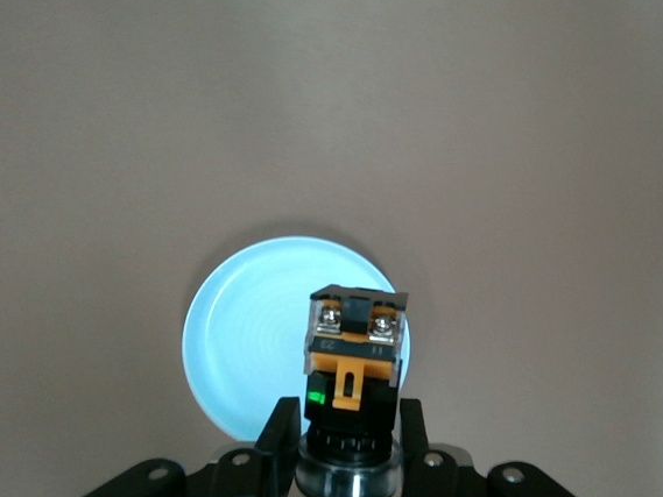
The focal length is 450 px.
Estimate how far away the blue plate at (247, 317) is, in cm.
37.1
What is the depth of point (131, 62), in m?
0.34
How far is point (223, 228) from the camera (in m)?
0.37
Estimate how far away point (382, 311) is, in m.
0.14
